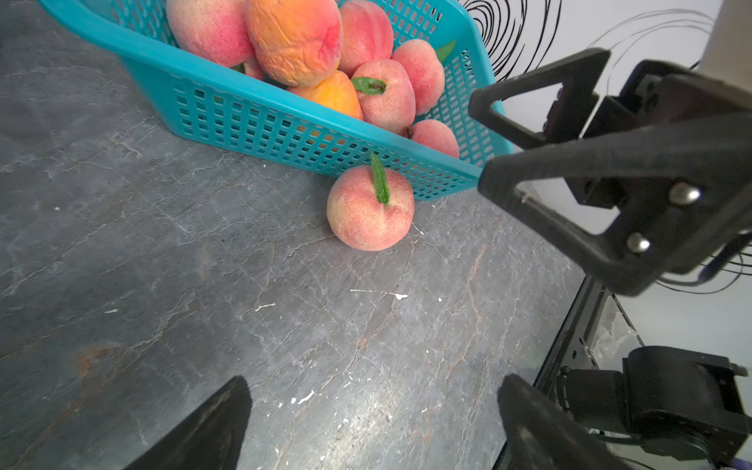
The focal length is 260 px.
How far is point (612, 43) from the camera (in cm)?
42.6
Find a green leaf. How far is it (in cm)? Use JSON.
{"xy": [380, 177], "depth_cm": 21.8}
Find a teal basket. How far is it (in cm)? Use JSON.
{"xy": [225, 110], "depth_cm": 17.8}
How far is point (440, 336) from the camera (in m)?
0.29
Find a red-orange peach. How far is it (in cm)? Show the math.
Location: (369, 224)
Edge pixels: (327, 201), (413, 216)
Span in the image = √((413 − 327)² + (216 − 201)²) = 87 px
True span ≈ 7.5 cm
Distance = focal length × true span / span in the image = 260 × 7.5 / 87 = 22.4 cm
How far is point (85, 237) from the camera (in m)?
0.17
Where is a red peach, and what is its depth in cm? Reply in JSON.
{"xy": [413, 54], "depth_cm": 31.3}
